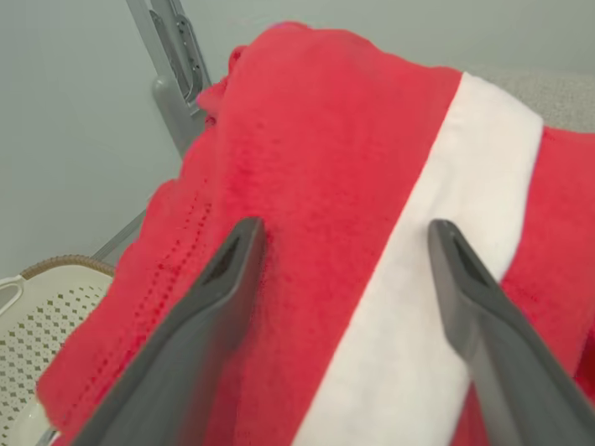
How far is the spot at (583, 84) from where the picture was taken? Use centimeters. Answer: 26.7 centimeters
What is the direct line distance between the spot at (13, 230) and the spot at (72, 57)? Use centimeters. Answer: 21.7 centimeters
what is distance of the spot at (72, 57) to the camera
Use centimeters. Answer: 48.8 centimeters
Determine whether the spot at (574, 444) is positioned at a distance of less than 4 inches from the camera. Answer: Yes
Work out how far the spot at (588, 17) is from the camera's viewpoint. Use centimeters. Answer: 46.4 centimeters
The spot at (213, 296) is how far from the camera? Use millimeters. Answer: 80 millimeters
